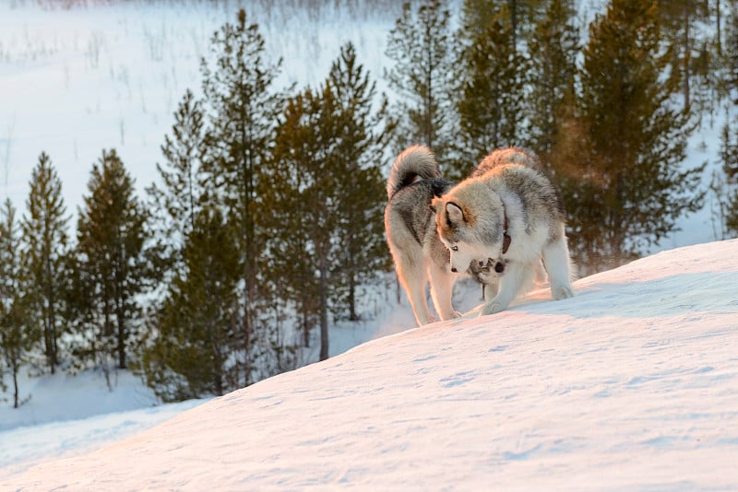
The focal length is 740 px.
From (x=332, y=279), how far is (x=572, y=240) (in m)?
8.97

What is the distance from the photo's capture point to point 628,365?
15.0 ft

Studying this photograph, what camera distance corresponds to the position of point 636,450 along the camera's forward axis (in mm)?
3299

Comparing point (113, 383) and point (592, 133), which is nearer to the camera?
point (592, 133)

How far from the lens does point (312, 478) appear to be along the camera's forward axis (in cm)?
366

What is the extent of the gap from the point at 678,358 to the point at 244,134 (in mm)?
29146

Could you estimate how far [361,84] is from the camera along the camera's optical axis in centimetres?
2883

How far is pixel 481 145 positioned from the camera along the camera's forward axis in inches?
1179

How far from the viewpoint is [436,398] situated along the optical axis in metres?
4.63

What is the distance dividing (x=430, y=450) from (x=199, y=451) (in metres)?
1.58

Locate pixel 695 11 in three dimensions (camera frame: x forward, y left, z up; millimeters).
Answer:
(42500, -18745, 13496)

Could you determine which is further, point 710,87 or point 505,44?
point 710,87

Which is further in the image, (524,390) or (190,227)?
(190,227)

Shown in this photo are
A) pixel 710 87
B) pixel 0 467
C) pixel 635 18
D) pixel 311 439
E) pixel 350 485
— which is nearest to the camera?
pixel 350 485

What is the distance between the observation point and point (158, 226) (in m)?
35.5

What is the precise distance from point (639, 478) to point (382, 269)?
25501mm

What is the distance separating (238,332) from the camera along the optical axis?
1115 inches

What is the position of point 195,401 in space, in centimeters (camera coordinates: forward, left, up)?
(1798, 423, -378)

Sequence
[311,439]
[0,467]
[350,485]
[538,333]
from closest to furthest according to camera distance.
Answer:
[350,485] → [311,439] → [538,333] → [0,467]

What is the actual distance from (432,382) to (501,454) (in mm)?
1534

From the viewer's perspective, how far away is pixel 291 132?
2661 cm

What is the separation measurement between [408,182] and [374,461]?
5.96 m

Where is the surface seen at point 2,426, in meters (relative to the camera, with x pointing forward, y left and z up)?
(31.00, 15.37, -7.56)
